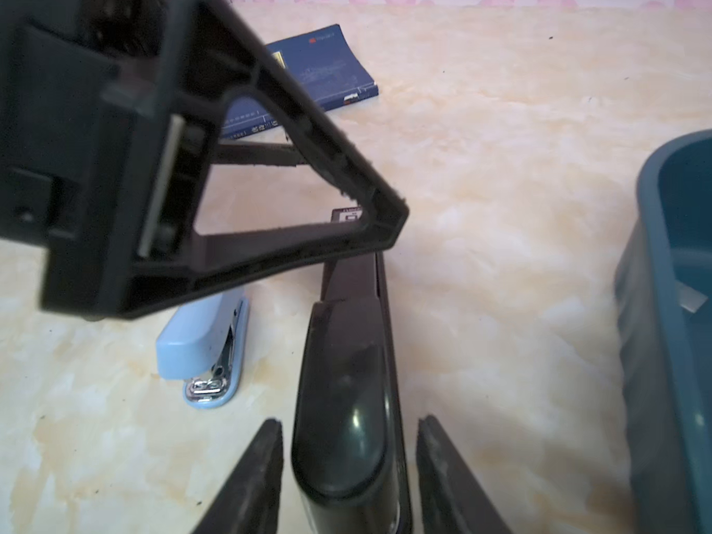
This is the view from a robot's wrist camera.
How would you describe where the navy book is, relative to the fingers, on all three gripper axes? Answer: 0.029 m to the left, 0.079 m up, 0.384 m forward
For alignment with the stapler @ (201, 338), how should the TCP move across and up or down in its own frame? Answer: 0.062 m to the left, 0.020 m down
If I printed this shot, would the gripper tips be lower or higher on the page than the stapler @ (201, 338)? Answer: lower
